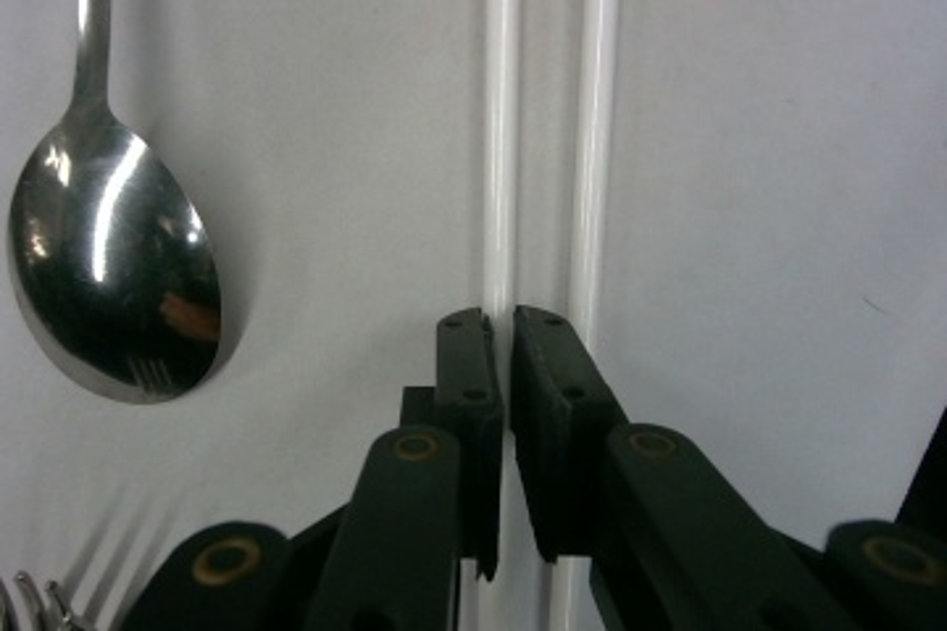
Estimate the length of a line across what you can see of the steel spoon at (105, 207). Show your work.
True size ≈ 3.1 cm
Opposite edges: (12, 246), (172, 180)
Size in the image = √((172 − 12)² + (246 − 180)²) = 173 px
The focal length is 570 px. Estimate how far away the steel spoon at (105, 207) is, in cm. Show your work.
Distance from the camera = focal length × true size / size in the image = 570 × 3.1 / 173 = 10.2 cm
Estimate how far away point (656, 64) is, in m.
0.115
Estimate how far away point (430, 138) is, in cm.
11.3
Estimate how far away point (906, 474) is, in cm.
11.3
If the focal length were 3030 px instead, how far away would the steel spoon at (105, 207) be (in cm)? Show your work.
Distance from the camera = focal length × true size / size in the image = 3030 × 3.1 / 173 = 54.3 cm
